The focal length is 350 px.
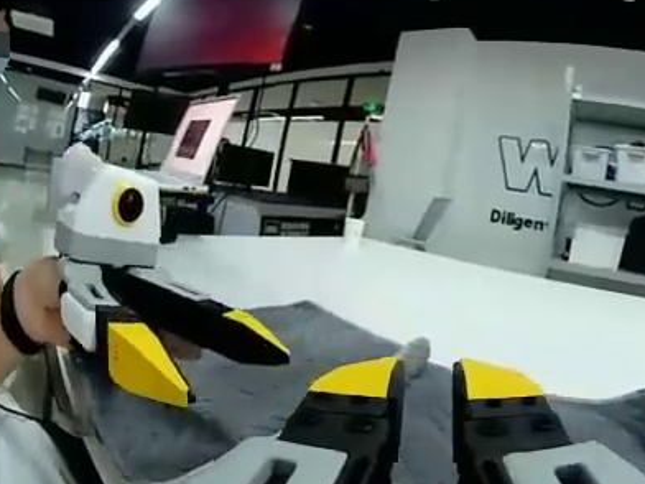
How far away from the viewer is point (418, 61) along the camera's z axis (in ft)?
9.087

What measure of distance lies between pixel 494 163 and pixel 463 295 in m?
2.287

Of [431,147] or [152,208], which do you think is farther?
[431,147]

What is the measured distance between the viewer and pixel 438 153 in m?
2.703

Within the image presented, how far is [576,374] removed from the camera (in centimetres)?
33.0

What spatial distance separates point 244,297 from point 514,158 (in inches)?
104.30

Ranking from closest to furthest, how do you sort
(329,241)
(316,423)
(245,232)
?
(316,423), (329,241), (245,232)

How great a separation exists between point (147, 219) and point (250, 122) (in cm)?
543.5

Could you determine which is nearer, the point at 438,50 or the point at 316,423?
the point at 316,423

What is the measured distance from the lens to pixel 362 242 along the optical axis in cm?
127.1

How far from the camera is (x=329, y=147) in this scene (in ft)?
14.331

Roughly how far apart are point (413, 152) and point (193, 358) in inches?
113.05

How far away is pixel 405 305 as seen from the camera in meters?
0.594

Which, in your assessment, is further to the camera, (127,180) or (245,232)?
(245,232)

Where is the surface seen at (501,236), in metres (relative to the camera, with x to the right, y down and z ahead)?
(1.432, -0.026, 2.550)

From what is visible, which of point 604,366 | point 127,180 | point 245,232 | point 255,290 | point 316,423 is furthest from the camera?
point 245,232

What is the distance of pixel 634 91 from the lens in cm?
172.6

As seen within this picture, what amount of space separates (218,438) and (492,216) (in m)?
2.809

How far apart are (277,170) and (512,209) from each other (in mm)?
3412

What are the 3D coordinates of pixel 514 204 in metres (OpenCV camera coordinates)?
(1.523, -0.280, 2.470)

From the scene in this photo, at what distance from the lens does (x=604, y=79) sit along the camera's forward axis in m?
1.889

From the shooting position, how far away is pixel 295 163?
14.134ft

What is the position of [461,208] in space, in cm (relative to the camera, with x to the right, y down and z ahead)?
(116.6, -27.7, 275.4)
